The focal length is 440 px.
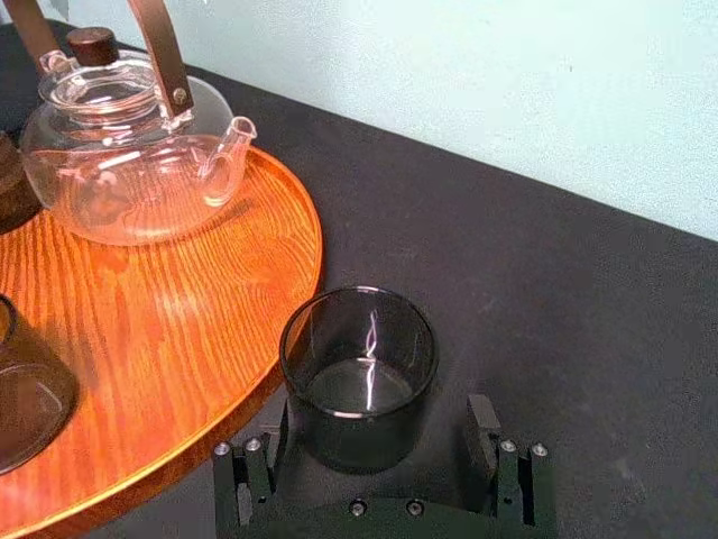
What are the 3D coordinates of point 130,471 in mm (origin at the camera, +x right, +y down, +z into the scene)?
(-106, 90, 201)

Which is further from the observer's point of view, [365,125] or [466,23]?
[365,125]

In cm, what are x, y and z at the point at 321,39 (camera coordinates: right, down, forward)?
(-3.8, -22.3, 41.3)

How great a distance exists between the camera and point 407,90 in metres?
0.392

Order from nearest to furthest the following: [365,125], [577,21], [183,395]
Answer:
1. [183,395]
2. [577,21]
3. [365,125]

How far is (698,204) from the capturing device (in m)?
0.311

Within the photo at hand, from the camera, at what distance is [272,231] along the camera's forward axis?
318mm

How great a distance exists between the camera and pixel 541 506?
0.450 ft

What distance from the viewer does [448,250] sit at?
0.307m

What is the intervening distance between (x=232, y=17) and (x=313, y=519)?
1.641 feet

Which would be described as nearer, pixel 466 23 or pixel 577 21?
pixel 577 21

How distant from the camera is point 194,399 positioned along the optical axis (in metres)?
0.227

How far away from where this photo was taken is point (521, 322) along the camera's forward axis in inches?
10.33

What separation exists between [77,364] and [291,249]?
14.2 cm

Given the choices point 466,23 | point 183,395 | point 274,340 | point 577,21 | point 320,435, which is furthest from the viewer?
point 466,23

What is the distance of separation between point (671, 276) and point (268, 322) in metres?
0.261

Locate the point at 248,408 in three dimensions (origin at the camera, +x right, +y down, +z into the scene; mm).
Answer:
(-56, 65, 217)

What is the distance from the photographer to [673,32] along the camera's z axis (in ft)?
0.856

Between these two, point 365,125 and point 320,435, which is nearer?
point 320,435

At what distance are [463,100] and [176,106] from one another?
227mm

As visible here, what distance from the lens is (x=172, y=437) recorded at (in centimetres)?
21.3

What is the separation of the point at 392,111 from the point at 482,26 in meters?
0.115

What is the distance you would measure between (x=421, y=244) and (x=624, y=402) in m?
0.155
